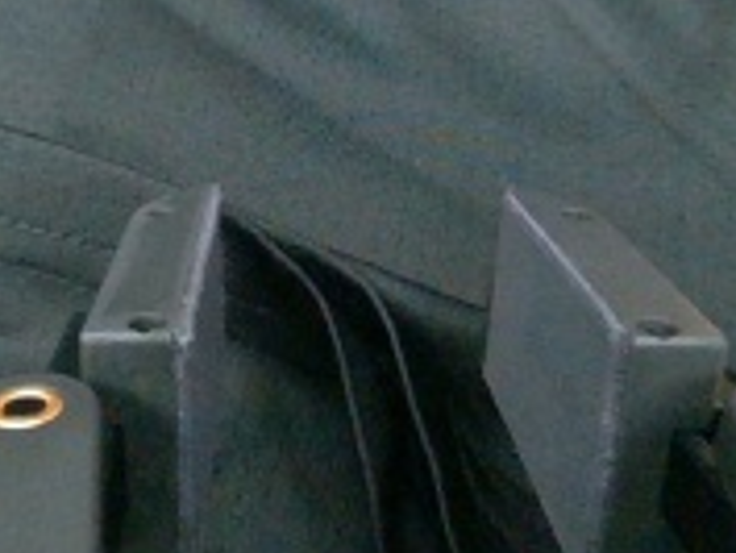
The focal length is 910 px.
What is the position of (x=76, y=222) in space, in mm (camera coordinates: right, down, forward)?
(-41, -8, 123)

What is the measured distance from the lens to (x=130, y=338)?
0.071 meters

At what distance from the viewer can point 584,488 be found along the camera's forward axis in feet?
0.267

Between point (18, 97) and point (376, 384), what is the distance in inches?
2.96

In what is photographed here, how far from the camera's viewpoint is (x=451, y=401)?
0.378ft

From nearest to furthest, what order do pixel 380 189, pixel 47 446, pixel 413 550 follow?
1. pixel 47 446
2. pixel 413 550
3. pixel 380 189

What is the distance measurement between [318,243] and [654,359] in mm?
62

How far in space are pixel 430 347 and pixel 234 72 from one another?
59 mm

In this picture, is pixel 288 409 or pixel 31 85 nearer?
pixel 288 409

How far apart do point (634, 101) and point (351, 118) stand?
0.045 meters

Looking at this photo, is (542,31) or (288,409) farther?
(542,31)

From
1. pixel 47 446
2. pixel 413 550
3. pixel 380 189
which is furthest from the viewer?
pixel 380 189

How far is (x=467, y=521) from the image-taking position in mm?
107

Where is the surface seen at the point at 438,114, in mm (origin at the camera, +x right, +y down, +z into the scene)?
(11, -26, 145)

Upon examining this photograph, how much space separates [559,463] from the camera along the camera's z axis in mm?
87

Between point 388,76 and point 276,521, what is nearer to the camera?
point 276,521

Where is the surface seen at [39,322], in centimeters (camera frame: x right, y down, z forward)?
(-4.3, 0.6, 11.5)

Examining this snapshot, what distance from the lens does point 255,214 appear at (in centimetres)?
13.0

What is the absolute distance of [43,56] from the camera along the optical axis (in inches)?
5.75

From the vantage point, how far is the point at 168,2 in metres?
0.155

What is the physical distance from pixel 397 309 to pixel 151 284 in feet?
0.161

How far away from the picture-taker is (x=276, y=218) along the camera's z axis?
0.430ft

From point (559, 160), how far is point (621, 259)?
0.192 ft
